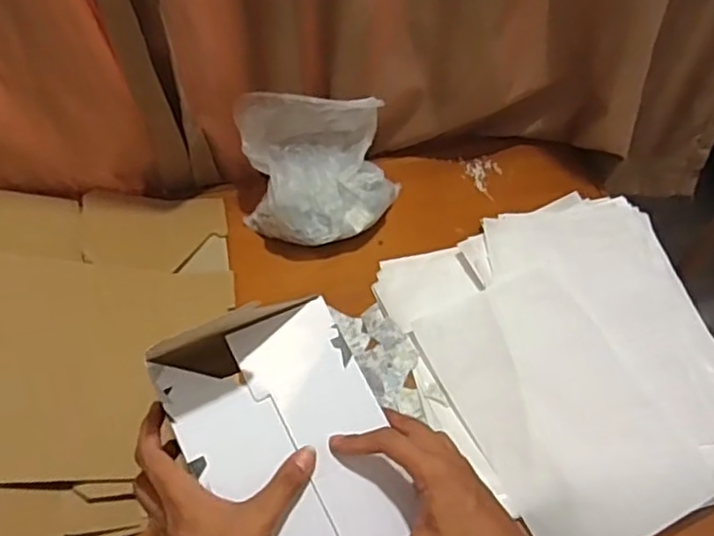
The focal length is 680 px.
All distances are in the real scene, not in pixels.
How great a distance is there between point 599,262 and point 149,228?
24.35 inches

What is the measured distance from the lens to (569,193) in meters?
1.004

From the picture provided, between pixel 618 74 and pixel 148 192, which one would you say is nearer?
pixel 618 74

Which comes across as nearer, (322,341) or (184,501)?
(184,501)

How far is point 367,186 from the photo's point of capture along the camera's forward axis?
94.3 centimetres

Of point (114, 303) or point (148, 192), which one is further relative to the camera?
point (148, 192)

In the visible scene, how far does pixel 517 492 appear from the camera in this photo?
29.98 inches

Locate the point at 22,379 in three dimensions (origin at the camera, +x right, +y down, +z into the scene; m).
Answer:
(-0.368, 0.123, 0.764)

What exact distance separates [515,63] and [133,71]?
0.500 meters

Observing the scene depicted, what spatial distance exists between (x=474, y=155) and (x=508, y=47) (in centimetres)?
20.9

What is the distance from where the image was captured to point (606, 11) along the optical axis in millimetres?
827

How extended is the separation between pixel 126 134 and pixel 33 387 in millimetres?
331

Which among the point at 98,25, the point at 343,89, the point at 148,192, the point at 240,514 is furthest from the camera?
the point at 148,192

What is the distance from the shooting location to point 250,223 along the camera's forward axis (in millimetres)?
982

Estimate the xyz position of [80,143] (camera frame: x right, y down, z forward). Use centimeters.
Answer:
(-34.8, -15.7, 87.2)

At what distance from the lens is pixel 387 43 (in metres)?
0.877

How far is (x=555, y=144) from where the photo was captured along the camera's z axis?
107.0 cm

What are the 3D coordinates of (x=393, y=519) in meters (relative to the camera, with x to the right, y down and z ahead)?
(0.027, 0.184, 0.494)

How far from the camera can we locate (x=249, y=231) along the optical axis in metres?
0.976

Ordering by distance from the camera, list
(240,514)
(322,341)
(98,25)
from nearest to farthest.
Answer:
(240,514) → (322,341) → (98,25)

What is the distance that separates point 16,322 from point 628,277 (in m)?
0.768

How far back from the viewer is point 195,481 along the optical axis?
0.472 m

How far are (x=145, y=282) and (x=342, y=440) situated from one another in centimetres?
48.5
